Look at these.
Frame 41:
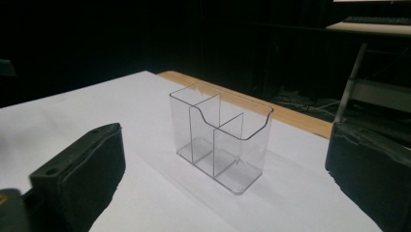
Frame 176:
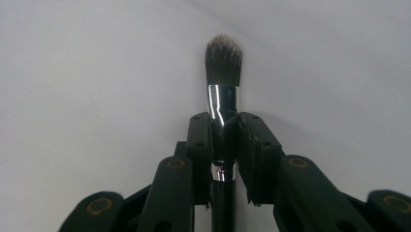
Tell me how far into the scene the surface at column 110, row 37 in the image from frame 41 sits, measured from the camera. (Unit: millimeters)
Roughly 1204 mm from the viewpoint.

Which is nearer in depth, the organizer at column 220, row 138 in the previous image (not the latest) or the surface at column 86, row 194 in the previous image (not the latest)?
The surface at column 86, row 194 in the previous image (not the latest) is closer.

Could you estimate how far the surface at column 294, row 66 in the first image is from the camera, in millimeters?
2005 mm or so.

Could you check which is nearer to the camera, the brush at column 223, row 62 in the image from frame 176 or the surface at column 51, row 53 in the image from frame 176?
The brush at column 223, row 62 in the image from frame 176 is nearer.

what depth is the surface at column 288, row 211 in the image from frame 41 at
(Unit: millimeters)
It's about 243 mm away.

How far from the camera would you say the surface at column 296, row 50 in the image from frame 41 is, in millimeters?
Maybe 1939 mm.

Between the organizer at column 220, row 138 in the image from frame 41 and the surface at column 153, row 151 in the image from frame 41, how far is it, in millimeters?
They're about 145 mm apart.

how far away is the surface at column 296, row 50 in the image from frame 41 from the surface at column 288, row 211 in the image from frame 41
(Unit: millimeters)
Roughly 1985 mm.

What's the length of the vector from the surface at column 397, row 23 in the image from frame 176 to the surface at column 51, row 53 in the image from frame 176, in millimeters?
I get 184 mm.

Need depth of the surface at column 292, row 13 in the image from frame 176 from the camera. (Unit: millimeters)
About 110 mm from the camera.

